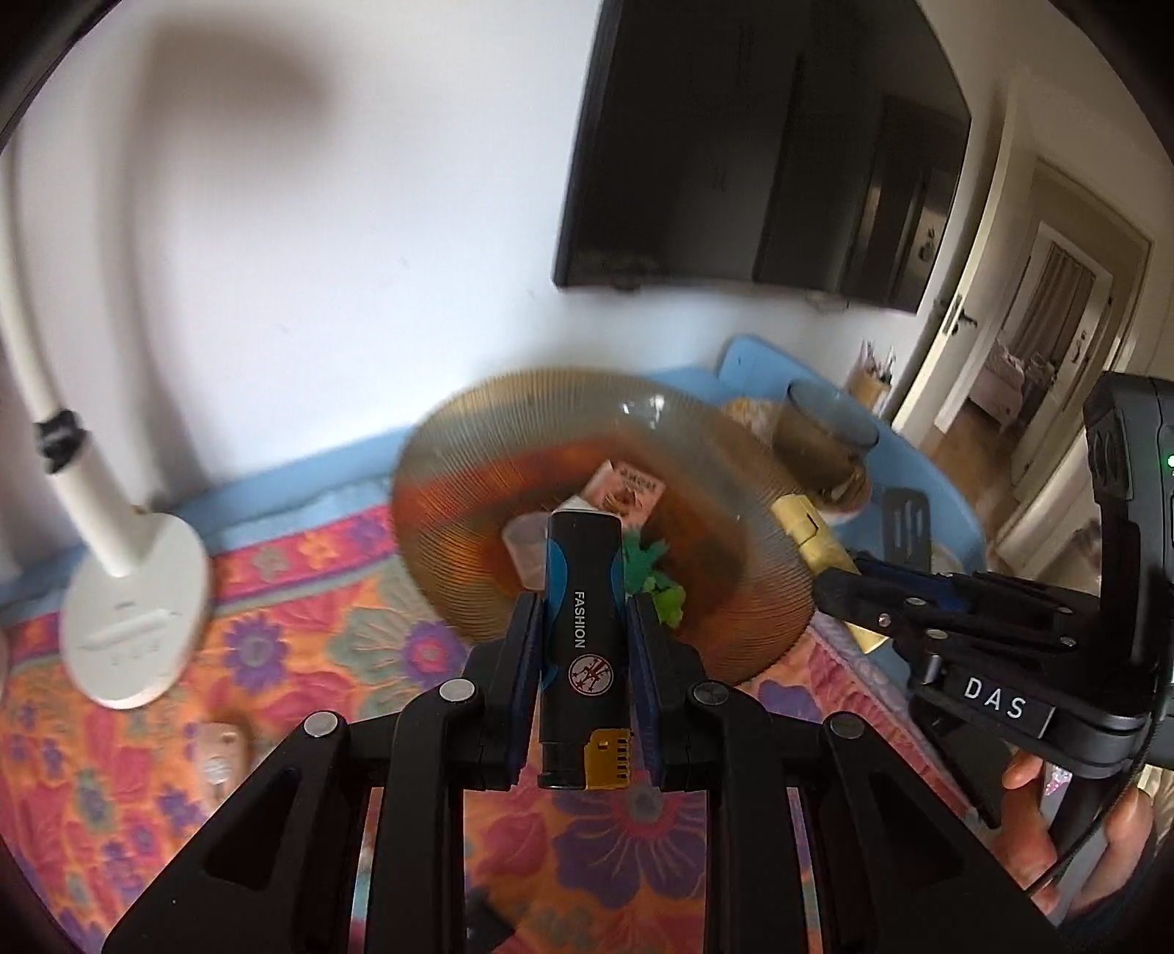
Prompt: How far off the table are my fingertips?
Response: about 13.0 cm

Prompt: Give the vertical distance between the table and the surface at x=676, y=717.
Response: about 16.7 cm

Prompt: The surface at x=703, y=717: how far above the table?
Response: about 17.0 cm

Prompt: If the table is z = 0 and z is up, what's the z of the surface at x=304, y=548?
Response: about 0.0 cm

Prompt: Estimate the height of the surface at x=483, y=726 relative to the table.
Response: about 16.2 cm

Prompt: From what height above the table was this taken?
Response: about 24.4 cm

